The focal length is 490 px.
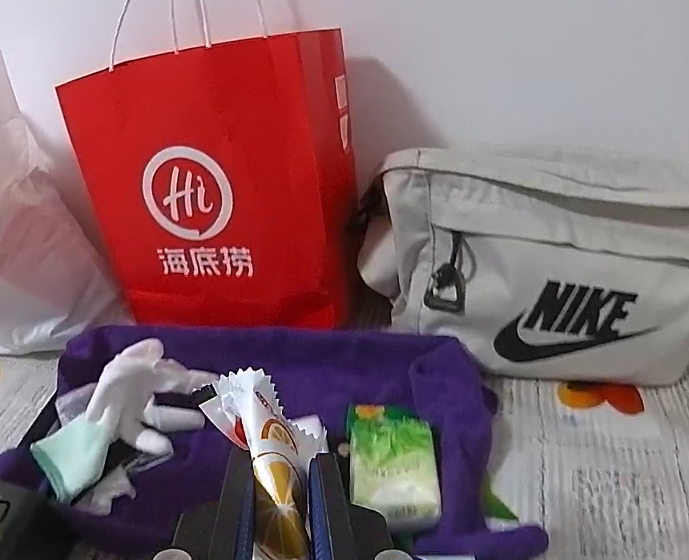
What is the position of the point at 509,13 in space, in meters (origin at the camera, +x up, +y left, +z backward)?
(0.246, -0.156, -0.389)

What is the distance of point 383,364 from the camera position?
1.299 ft

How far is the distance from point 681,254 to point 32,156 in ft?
1.994

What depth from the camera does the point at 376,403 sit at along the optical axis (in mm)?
379

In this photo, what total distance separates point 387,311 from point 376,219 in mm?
96

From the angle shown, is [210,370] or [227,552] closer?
[227,552]

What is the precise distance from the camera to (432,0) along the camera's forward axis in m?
0.395

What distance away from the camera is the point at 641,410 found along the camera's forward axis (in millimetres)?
355

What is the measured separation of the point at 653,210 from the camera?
1.104ft

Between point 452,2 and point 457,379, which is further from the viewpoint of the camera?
point 452,2

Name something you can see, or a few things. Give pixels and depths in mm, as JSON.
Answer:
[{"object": "snack packet", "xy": [269, 469], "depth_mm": 109}]

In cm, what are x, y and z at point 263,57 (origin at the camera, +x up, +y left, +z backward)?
(16.1, 5.3, -32.7)

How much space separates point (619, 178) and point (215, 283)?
362 millimetres

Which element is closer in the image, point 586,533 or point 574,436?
point 586,533

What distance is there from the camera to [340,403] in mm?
381

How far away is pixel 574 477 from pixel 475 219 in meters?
0.204

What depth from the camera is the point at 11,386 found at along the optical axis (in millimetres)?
422

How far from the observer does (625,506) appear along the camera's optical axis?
282mm
